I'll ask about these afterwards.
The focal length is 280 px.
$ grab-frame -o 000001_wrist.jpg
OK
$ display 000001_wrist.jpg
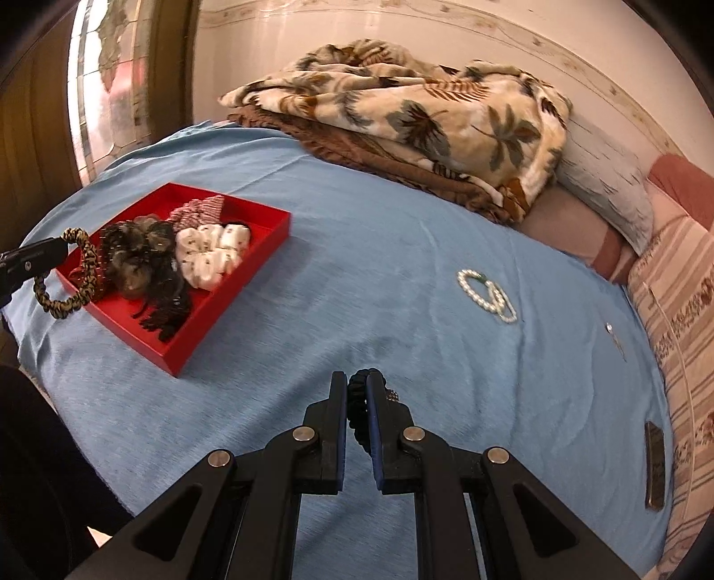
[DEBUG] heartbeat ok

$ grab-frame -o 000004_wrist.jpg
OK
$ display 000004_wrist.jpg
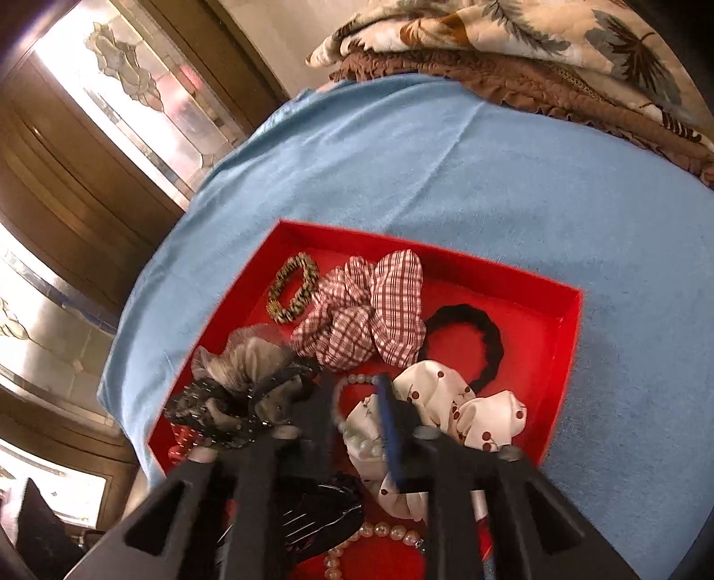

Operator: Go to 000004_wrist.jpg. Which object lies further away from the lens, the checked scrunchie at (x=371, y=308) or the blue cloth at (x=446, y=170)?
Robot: blue cloth
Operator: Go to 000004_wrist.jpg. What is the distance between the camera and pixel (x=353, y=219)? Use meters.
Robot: 0.244
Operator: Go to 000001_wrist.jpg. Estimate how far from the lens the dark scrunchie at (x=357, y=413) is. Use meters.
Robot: 0.112
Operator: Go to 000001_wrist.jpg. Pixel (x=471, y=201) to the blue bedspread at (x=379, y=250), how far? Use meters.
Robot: 0.321
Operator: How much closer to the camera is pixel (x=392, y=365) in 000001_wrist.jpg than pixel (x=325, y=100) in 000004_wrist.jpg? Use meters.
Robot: 0.140
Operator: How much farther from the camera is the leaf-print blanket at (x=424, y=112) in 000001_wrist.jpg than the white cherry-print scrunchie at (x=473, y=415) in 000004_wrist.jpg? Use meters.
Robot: 0.332
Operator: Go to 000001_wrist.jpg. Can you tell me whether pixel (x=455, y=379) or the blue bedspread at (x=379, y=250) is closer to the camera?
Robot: pixel (x=455, y=379)
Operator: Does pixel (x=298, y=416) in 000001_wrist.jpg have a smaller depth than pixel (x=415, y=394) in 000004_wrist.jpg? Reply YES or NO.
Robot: NO
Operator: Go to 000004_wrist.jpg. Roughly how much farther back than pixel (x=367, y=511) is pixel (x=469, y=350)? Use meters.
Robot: 0.029
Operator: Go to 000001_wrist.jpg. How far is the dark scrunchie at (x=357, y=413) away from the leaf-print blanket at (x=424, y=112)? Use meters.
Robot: 0.558
